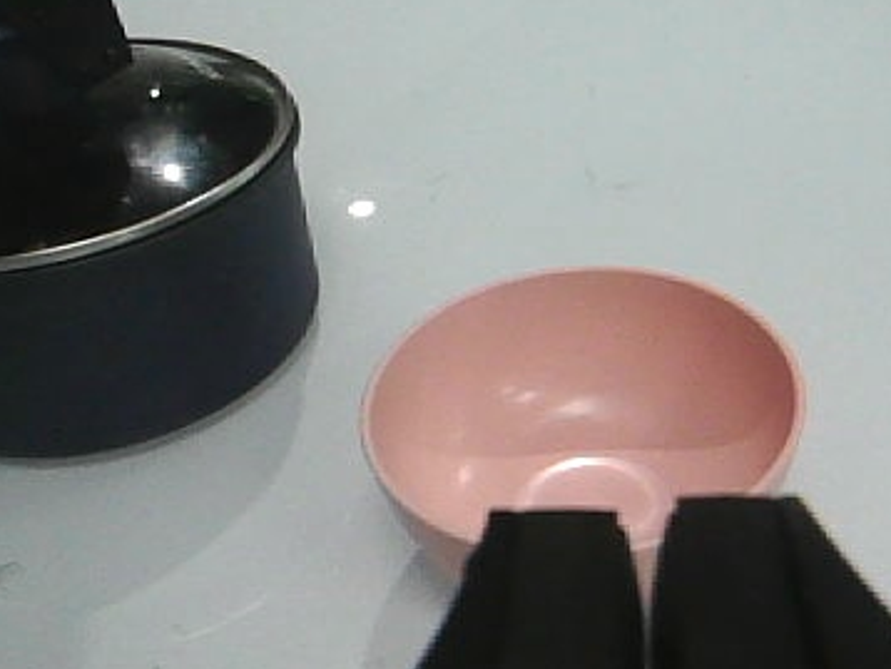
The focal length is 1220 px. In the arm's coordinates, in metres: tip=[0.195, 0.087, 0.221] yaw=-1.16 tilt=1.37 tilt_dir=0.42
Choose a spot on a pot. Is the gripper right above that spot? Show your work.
Pot: pixel (68, 292)
Going straight down, the gripper lands at: (647, 593)
Error right in the image ~ -0.188 m
Error up in the image ~ 0.245 m
Image right, in the arm's axes = (cos(yaw), sin(yaw)) = (cos(-1.16), sin(-1.16)) = (0.399, -0.917)
Image up, in the arm's axes = (-sin(yaw), cos(yaw)) = (0.917, 0.399)
Move = error right * image right + error up * image up = -0.188 * (0.399, -0.917) + 0.245 * (0.917, 0.399) = (0.150, 0.270) m
Target = tip + move = (0.195, 0.087) + (0.150, 0.270) = (0.345, 0.357) m
Length of the move = sqrt(0.150**2 + 0.270**2) = 0.309 m
Lined up (within 0.02 m)? 0.309 >= 0.02, so no
